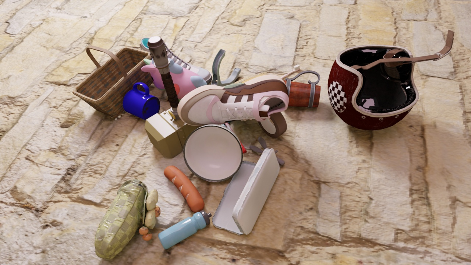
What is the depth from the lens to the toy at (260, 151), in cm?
91.9
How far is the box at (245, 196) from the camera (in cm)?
80.9
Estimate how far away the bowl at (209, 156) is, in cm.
88.2
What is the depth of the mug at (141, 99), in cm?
105.8
